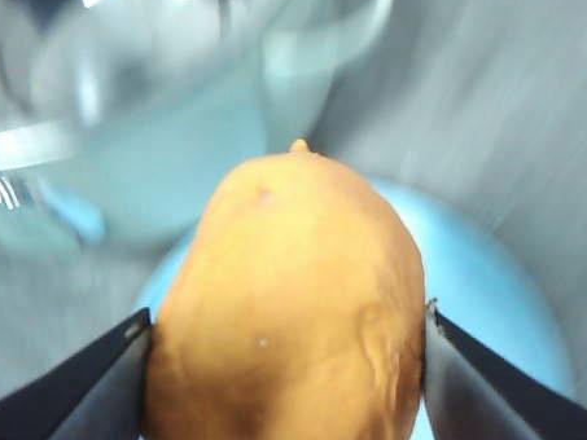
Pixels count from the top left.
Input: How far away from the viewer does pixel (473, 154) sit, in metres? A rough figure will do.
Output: Roughly 0.31 metres from the viewpoint.
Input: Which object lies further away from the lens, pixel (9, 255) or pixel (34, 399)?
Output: Pixel (9, 255) is deeper.
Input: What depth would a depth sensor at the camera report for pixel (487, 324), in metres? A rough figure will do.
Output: Roughly 0.28 metres.
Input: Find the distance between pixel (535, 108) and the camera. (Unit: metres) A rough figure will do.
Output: Around 0.32 metres.
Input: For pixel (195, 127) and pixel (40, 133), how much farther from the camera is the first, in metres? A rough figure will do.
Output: It's 0.03 metres deeper.
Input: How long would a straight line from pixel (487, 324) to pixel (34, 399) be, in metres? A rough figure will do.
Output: About 0.23 metres.
